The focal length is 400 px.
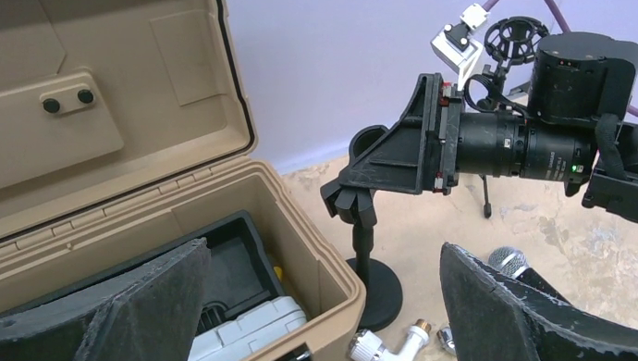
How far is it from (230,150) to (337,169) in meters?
0.286

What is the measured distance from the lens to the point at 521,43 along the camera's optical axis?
590 millimetres

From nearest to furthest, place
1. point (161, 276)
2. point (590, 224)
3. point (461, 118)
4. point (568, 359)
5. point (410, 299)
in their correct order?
point (568, 359)
point (161, 276)
point (461, 118)
point (410, 299)
point (590, 224)

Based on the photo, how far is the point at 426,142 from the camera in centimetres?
31.6

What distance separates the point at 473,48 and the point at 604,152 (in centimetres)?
14.2

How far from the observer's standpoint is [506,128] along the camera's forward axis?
325 mm

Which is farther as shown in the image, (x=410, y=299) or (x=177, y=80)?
(x=410, y=299)

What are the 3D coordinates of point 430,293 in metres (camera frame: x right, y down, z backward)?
(0.153, 0.155, -0.533)

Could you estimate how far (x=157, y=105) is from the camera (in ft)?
1.458

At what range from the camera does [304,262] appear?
1.431 ft

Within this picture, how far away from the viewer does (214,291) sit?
488 millimetres

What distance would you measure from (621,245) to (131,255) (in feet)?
2.229

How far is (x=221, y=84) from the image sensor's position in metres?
0.456

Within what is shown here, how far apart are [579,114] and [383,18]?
0.429m

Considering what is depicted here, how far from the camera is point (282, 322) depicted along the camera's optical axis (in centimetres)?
36.5

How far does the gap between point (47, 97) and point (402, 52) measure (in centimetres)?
53.4

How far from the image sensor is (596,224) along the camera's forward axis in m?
0.600

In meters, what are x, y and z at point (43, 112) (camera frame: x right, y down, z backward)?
(-0.252, -0.062, -0.380)

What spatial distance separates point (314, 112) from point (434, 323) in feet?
1.302

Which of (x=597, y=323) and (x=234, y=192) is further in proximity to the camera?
(x=234, y=192)

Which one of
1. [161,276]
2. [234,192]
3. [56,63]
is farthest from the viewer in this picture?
[234,192]

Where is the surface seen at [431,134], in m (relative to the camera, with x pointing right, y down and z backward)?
(0.090, -0.037, -0.314)

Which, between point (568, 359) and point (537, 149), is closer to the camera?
point (568, 359)
